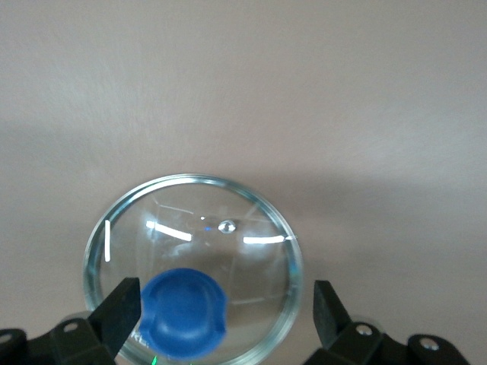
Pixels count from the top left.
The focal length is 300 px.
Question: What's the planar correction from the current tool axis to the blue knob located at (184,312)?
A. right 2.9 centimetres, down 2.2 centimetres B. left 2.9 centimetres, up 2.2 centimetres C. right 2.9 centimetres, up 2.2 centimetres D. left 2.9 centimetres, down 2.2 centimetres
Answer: D

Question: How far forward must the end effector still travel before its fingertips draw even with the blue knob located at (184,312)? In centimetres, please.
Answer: 2.4 centimetres

